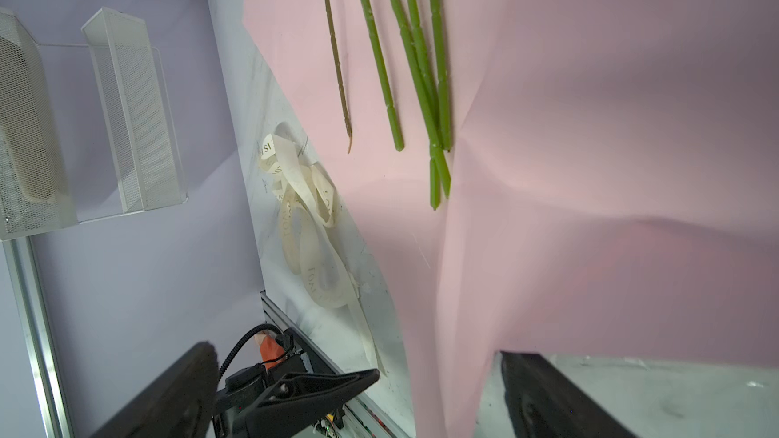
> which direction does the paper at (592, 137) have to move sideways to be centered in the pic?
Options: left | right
left
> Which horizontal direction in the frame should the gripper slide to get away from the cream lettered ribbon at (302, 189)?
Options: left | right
right
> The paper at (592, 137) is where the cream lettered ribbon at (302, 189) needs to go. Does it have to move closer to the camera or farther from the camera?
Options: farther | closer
closer
